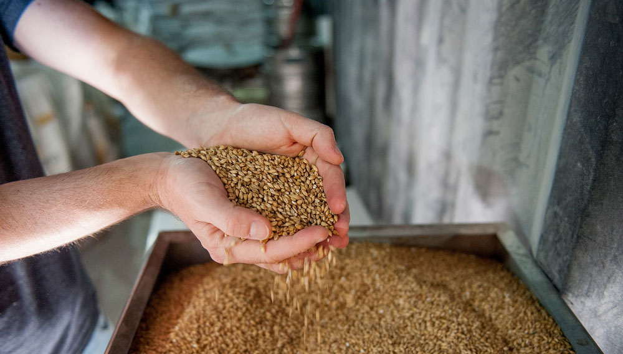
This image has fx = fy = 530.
A grasp on the grain pile located at (271, 186) requires a jaw opening of about 9.5 cm.
The true length of the grain pile located at (271, 186), not its pixel size, is 17.0 cm.
From the lens, the grain pile located at (271, 186) is about 51.6 cm away.
